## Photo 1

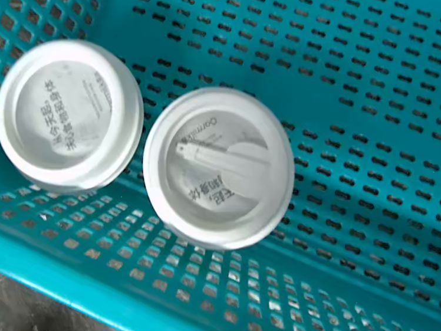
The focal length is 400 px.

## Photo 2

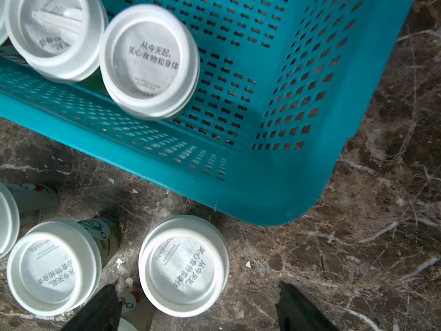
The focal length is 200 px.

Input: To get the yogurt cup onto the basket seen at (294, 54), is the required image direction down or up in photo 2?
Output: Up.
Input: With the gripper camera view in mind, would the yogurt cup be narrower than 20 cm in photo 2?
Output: Yep.
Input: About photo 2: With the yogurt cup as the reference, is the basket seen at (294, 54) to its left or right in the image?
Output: Right.
